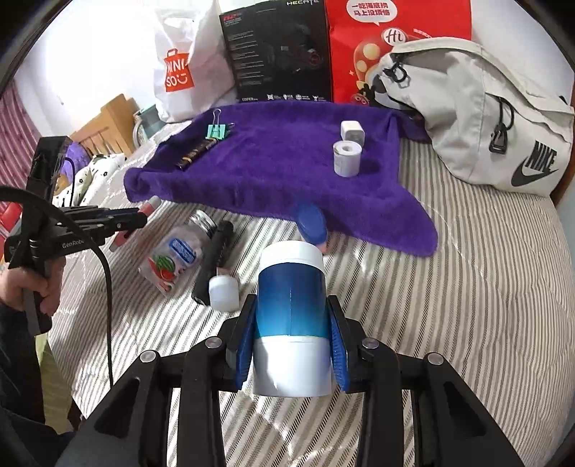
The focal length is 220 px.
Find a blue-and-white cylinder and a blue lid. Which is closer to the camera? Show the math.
Blue-and-white cylinder: pixel (292, 349), depth ≈ 8.1 cm
Blue lid: pixel (310, 219), depth ≈ 16.5 cm
Compare the depths: 8.1 < 16.5
Closer: blue-and-white cylinder
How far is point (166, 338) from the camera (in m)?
0.15
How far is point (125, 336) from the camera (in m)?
0.16
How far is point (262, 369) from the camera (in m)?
0.08
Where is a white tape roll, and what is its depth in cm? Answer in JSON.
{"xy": [346, 151], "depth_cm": 20.8}
